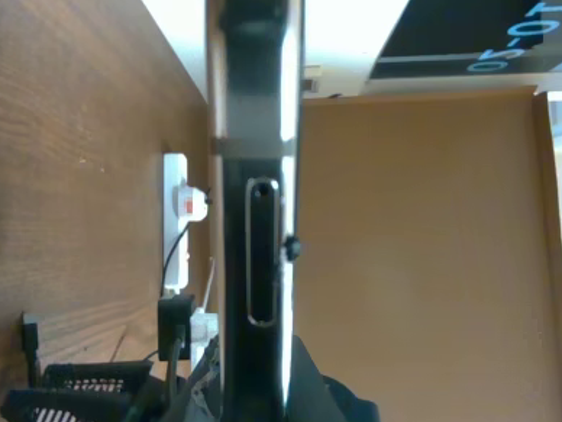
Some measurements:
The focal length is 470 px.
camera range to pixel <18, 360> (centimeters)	32.6
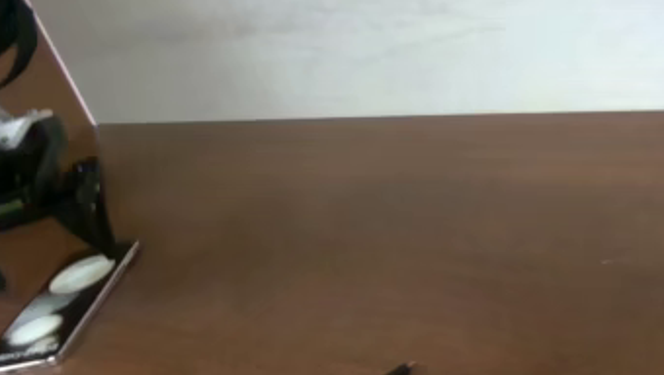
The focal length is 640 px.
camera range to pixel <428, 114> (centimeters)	73.0
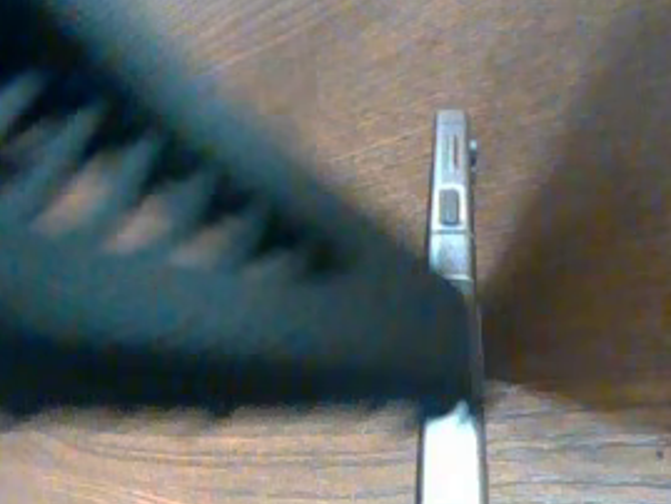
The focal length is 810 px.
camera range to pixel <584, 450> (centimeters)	17.9
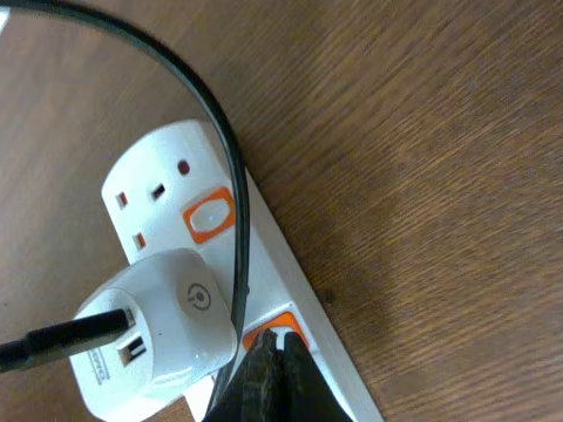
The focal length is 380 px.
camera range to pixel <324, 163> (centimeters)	15.0
